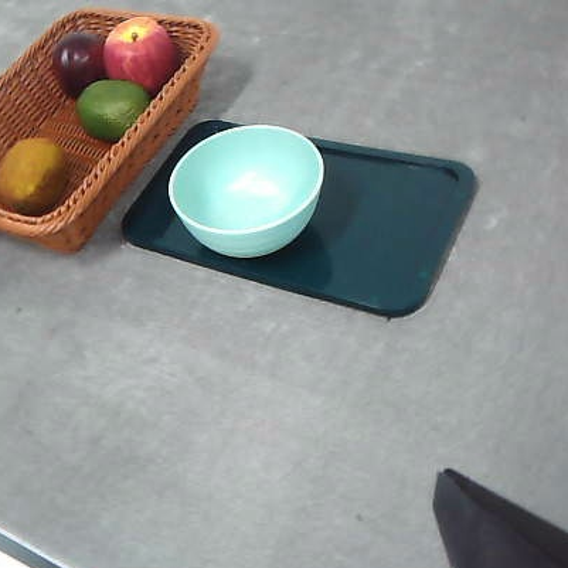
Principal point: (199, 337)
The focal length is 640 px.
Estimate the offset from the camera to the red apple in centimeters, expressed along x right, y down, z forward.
-5.4, -26.5, 59.5
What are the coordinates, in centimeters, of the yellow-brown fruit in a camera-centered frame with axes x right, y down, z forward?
-14.4, -14.4, 55.5
